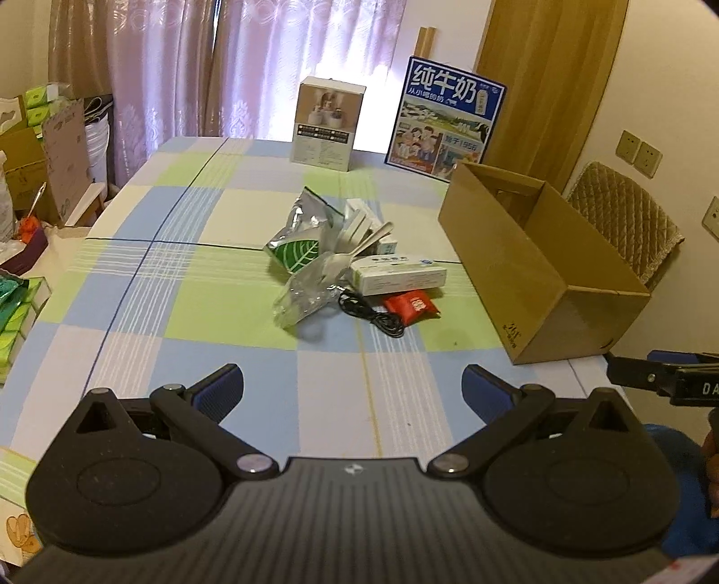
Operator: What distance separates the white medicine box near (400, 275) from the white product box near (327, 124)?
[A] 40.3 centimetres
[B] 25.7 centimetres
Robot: A
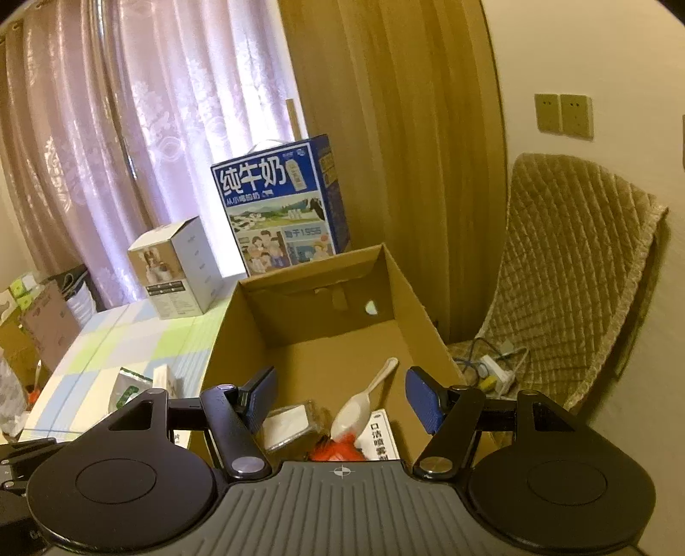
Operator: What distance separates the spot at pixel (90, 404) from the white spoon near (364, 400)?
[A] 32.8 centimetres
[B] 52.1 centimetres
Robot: B
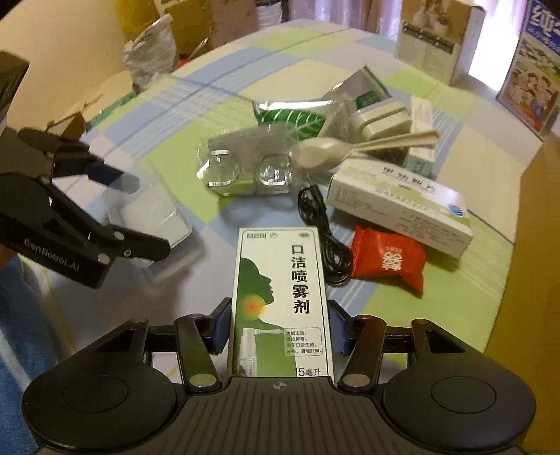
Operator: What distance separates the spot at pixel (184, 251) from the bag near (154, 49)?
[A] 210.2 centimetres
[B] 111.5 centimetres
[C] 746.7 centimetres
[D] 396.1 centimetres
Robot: B
